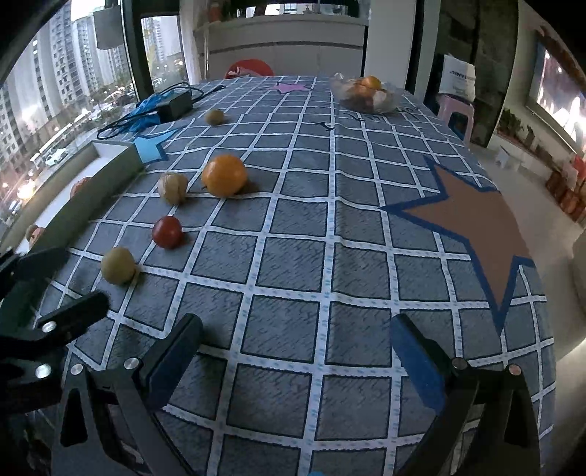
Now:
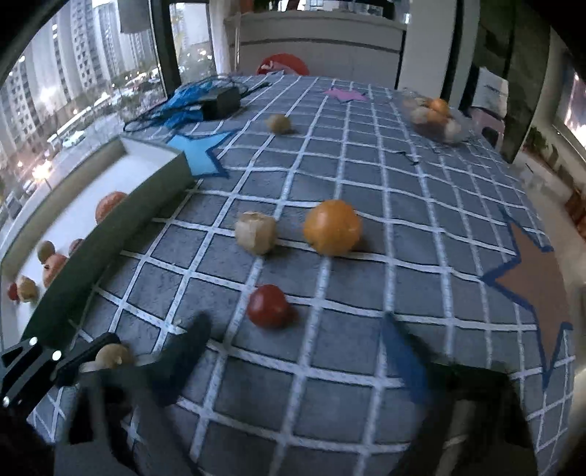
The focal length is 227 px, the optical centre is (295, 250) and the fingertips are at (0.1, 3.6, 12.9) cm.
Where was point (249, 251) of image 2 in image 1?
[168, 203]
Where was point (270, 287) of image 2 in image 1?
[169, 217]
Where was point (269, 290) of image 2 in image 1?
[168, 219]
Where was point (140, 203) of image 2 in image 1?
[102, 183]
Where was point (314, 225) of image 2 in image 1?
[205, 174]
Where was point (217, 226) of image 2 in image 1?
[152, 192]
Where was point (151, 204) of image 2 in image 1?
[110, 184]
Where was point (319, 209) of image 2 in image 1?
[210, 164]
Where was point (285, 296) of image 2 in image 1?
[183, 226]
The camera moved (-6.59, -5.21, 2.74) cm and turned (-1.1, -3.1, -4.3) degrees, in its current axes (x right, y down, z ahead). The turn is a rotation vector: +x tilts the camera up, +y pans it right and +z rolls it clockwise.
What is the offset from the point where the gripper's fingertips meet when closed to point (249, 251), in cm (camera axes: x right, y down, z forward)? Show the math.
Match in image 1: (168, 203)
Lens distortion: too large to triangulate
Estimated depth ≈ 14.0 cm
Right of the camera = (x - centre x) * depth / focal length = (249 - 295) * 14.0 / 227 = -2.8 cm
Down from the camera = (y - centre y) * depth / focal length = (251 - 250) * 14.0 / 227 = 0.1 cm
Offset = (right, down, depth) - fingertips = (-2.8, 0.1, 14.0) - (0.1, 3.6, 12.9) = (-2.9, -3.5, 1.1) cm
Between the fingers? no
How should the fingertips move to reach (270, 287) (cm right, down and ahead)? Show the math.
Match in image 1: (169, 217)
Lens distortion: too large to triangulate
Estimated depth ≈ 11.7 cm
Right of the camera = (x - centre x) * depth / focal length = (270 - 295) * 11.7 / 227 = -1.3 cm
Down from the camera = (y - centre y) * depth / focal length = (287 - 250) * 11.7 / 227 = 1.9 cm
Offset = (right, down, depth) - fingertips = (-1.3, 1.9, 11.7) - (0.1, 3.6, 12.9) = (-1.4, -1.7, -1.2) cm
Between the fingers? no
